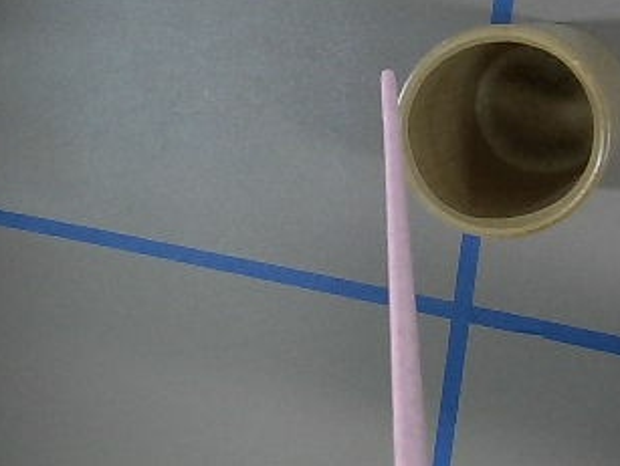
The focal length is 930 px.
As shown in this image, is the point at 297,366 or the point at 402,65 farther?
the point at 297,366

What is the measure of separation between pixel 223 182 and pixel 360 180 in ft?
0.272

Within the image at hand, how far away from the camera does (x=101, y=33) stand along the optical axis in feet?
1.787

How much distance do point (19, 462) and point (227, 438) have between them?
6.38 inches

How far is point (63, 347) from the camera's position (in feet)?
1.971

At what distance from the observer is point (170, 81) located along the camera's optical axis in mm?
534

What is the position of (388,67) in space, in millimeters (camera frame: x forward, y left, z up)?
(484, -41, 86)

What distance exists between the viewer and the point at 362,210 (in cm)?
50.6

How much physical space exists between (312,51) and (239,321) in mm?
163

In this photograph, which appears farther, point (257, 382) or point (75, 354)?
point (75, 354)

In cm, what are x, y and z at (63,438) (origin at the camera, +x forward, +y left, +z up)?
(61.6, 16.1, -13.5)

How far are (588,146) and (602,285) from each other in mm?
71

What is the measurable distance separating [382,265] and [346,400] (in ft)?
0.277

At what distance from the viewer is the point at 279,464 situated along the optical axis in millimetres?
558

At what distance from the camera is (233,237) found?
1.768 feet

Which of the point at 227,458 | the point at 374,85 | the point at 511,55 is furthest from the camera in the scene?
the point at 227,458

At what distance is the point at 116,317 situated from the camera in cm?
58.1

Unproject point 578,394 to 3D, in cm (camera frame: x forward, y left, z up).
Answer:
(48.1, -14.0, -8.4)

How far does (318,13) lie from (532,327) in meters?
0.200

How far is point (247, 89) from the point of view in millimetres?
517

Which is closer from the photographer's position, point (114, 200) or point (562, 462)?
point (562, 462)

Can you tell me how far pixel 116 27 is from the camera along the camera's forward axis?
21.27 inches

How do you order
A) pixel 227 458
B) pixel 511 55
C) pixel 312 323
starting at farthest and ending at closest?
pixel 227 458, pixel 312 323, pixel 511 55
